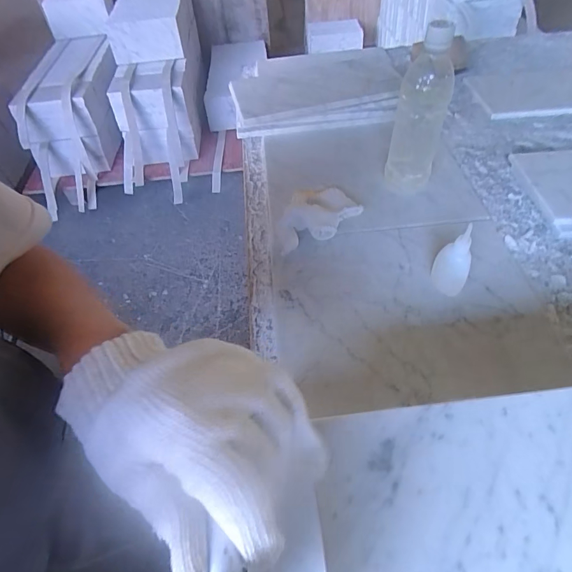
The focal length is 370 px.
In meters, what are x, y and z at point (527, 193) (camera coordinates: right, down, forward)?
(0.361, -0.139, 0.549)

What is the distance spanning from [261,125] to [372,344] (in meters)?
0.453

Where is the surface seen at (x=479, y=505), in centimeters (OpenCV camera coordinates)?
(11.6, 13.1, 21.9)

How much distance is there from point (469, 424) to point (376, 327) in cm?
17.8

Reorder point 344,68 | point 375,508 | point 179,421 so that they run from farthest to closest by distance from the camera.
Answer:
point 344,68, point 375,508, point 179,421

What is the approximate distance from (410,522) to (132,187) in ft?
5.804

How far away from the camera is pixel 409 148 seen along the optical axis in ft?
1.717

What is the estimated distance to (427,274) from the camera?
18.18 inches

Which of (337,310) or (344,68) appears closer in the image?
(337,310)

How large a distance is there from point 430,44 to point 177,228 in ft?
4.761

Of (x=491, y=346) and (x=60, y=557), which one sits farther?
(x=491, y=346)

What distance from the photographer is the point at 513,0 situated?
1491 mm

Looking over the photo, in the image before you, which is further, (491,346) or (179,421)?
(491,346)

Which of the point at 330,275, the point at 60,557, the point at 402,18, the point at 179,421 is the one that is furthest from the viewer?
the point at 402,18

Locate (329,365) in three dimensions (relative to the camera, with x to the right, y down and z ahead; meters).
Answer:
(0.048, 0.087, 0.401)

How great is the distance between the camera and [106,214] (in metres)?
1.733

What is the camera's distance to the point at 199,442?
16.0 cm

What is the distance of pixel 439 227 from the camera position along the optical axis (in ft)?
1.668

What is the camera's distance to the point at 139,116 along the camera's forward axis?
1577 millimetres

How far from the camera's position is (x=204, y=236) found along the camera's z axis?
1.643m

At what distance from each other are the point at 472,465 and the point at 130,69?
2083mm

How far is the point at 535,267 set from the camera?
1.551ft

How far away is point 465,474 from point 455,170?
1.625 feet
